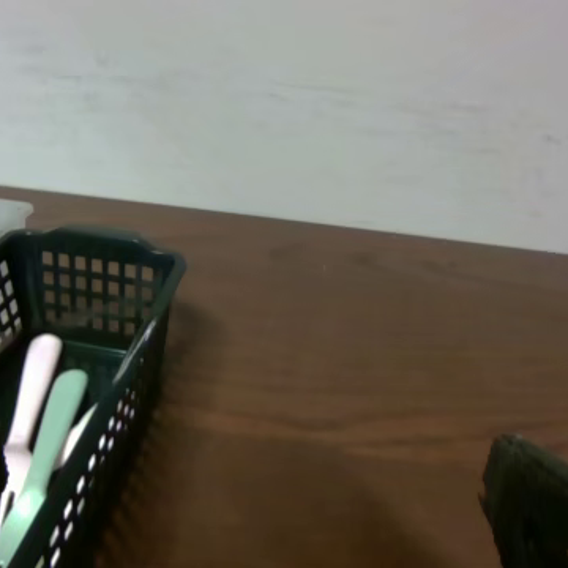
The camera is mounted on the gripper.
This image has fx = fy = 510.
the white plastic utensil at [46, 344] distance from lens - 37.9 cm
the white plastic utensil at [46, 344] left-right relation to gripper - left
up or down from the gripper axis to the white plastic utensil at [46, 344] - down
